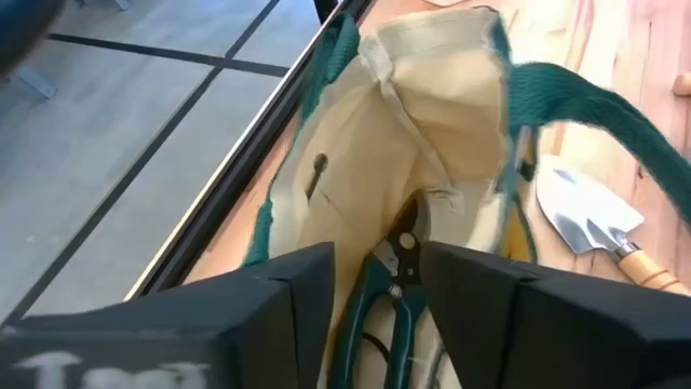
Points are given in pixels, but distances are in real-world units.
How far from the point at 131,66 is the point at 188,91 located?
64.9 centimetres

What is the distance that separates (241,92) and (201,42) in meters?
0.66

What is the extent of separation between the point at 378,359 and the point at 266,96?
167.3cm

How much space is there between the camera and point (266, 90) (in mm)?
1758

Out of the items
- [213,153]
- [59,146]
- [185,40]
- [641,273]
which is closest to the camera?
[641,273]

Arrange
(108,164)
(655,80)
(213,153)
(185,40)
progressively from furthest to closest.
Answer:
(185,40) → (108,164) → (213,153) → (655,80)

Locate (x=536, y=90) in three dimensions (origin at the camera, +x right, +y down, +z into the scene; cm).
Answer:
(6.4, -3.7, 11.9)

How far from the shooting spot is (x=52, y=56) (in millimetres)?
2597

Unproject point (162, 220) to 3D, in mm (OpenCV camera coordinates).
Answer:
(-795, 98, 1494)

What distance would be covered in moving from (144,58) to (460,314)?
2704 millimetres

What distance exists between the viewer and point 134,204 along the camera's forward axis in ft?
5.22

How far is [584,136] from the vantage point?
0.27m

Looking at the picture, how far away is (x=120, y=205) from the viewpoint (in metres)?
1.61

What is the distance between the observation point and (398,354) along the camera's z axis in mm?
220

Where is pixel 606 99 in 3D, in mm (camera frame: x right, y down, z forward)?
(89, -34, 119)

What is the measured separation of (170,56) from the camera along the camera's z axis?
2178mm

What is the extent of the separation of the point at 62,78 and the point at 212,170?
1.74 meters

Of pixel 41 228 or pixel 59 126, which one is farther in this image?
pixel 59 126

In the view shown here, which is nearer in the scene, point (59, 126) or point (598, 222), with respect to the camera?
point (598, 222)

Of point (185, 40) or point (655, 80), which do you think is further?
point (185, 40)

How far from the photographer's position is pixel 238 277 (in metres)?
0.07

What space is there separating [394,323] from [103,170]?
6.637 ft

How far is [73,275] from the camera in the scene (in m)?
1.48
